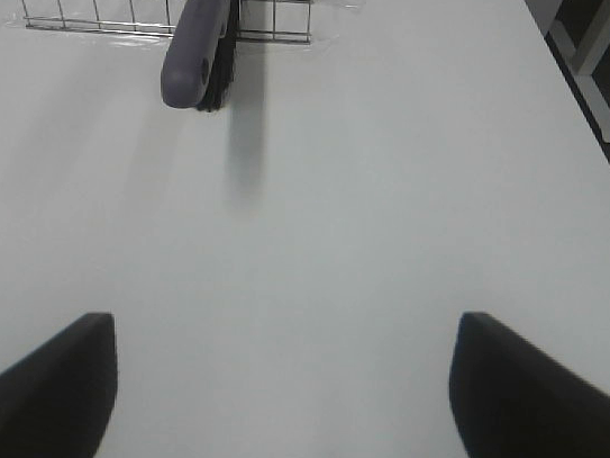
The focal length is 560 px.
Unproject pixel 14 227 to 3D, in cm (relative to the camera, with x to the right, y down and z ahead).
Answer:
(-21.3, -0.1, 40.9)

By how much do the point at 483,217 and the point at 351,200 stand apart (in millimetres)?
104

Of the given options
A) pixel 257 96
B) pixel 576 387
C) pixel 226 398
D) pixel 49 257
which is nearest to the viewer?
pixel 576 387

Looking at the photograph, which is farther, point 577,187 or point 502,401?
point 577,187

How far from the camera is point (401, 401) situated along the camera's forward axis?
0.354 meters

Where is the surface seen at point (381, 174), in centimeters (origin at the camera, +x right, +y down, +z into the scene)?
(6.4, -4.5, 46.9)

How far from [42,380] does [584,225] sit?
1.471 ft

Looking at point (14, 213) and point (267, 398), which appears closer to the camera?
point (267, 398)

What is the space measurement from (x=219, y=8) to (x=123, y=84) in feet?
0.559

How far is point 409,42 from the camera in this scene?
1.928 ft

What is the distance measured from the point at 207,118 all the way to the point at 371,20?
232 millimetres

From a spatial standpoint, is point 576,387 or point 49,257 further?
point 49,257

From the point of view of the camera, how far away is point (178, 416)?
1.106 feet

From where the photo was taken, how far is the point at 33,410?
8.2 cm

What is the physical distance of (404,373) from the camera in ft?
1.198

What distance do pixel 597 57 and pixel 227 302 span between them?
1384mm

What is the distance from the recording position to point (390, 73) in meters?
0.554

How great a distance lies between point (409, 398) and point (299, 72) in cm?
32.7

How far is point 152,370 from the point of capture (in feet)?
1.156

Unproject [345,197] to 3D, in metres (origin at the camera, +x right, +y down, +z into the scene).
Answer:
(0.032, -0.025, 0.452)

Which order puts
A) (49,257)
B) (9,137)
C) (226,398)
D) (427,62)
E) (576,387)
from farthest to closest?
(427,62)
(9,137)
(49,257)
(226,398)
(576,387)

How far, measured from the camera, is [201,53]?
343 mm

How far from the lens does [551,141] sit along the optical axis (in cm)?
50.8
